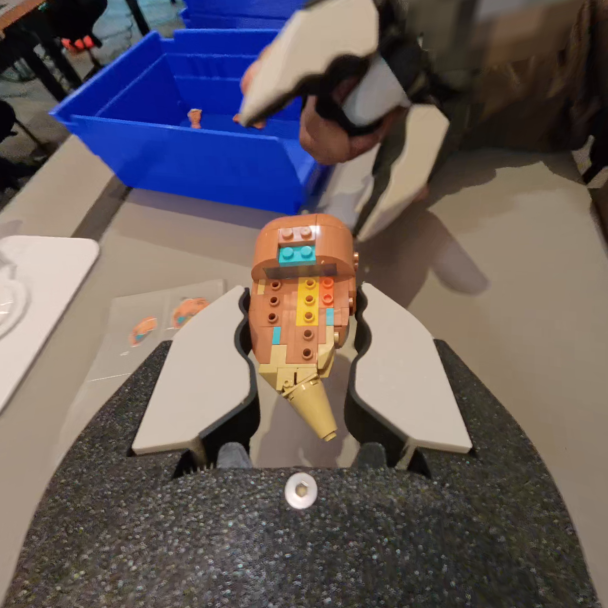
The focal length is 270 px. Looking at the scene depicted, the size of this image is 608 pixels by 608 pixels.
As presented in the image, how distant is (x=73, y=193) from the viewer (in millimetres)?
398

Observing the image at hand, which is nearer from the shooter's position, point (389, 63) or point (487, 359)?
point (389, 63)

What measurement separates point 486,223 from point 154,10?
4565 mm

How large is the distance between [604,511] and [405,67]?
304mm

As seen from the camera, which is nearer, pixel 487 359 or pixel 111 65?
pixel 487 359

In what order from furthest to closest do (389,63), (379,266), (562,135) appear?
1. (562,135)
2. (379,266)
3. (389,63)

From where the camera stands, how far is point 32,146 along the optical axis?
6.889ft

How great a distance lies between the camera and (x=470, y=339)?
0.236 meters

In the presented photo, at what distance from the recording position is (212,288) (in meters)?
0.289

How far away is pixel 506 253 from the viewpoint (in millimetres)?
272

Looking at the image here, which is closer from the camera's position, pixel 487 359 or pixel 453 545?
pixel 453 545

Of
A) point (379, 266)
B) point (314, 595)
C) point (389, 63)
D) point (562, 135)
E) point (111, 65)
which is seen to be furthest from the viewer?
point (111, 65)

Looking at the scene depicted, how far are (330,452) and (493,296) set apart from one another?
203 millimetres

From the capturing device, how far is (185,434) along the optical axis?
6.3 cm

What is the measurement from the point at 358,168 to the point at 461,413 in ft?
1.169

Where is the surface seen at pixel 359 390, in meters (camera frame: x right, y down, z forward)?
(0.015, 0.024, 0.074)

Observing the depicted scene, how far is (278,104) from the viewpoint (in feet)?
0.416

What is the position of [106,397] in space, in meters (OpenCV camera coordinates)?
(-0.166, 0.079, 0.226)

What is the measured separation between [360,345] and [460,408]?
4.0cm

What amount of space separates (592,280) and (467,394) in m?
0.287

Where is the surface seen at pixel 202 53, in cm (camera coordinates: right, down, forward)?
(-14.4, -35.5, 38.8)

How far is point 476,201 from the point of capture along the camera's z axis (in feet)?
1.011

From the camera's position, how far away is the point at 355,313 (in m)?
0.127
